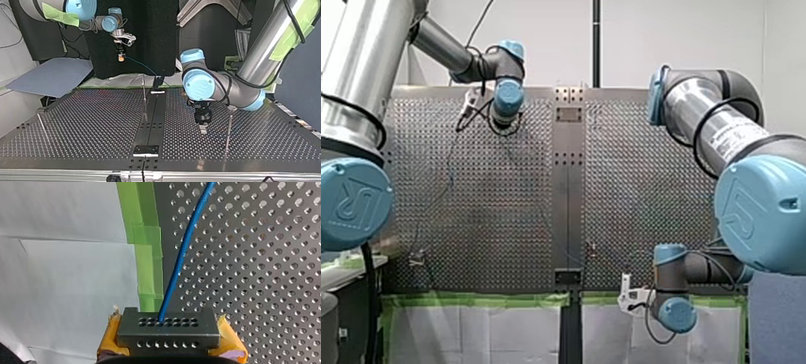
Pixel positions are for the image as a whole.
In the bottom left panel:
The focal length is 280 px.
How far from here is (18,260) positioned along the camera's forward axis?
0.486m

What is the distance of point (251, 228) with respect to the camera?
1.186 feet

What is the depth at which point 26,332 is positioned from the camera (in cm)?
58.1

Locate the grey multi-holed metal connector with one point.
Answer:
(169, 327)

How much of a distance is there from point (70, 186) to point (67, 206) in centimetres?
3.1

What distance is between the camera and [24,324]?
569 mm

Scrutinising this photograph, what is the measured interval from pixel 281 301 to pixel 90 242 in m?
0.288

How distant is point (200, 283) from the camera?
410mm

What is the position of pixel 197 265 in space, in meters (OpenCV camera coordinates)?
(0.052, -0.011, 0.400)

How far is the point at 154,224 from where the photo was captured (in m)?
0.391

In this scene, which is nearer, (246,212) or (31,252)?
(246,212)

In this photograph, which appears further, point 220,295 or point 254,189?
point 220,295

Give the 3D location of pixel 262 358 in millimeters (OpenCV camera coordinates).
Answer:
(159, 134, 436)

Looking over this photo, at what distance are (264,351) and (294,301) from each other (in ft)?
0.312

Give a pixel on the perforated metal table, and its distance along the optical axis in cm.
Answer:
[293,259], 36.3 cm

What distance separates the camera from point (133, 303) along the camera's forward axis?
458 mm

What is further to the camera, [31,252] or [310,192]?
[31,252]

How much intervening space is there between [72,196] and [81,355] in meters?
0.312

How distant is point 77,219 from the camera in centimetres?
42.1
